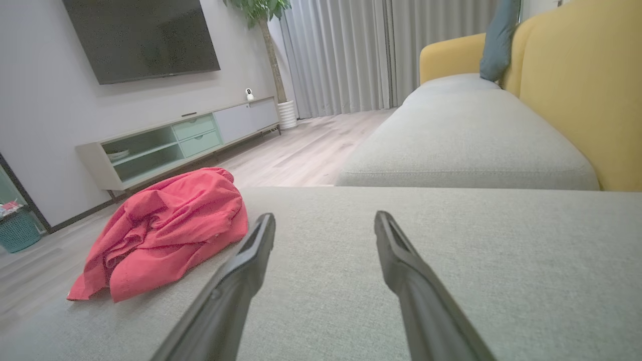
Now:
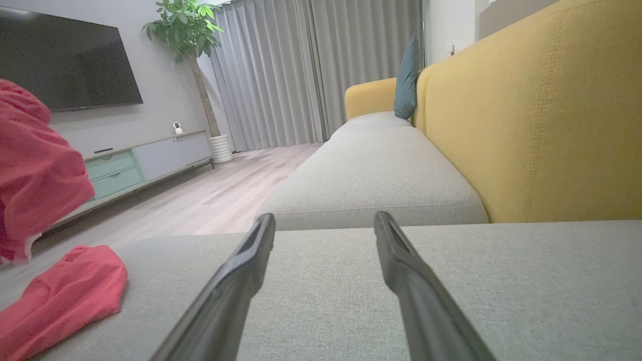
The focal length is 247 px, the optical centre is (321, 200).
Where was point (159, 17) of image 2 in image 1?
out of view
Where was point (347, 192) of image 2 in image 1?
[437, 154]
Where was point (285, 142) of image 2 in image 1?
[349, 108]
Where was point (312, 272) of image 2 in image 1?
[422, 219]
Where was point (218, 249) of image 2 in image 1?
[320, 197]
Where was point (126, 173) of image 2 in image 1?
[207, 136]
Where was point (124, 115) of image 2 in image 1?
[205, 81]
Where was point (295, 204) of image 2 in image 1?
[380, 164]
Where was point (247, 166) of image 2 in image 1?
[312, 133]
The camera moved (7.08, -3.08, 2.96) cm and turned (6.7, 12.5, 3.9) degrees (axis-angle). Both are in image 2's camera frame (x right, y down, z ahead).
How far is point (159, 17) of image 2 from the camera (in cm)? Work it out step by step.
Match in image 1: out of view, so can't triangulate
Depth: about 278.9 cm
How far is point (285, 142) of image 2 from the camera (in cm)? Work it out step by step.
Match in image 1: (349, 108)
Lens distortion: small
Corrected for the turn = (349, 108) rotated by (-6.7, -12.5, -3.9) degrees = (290, 140)
Parallax in x = 290 - 285 = 5 px, too small to triangulate
Depth: about 393.7 cm
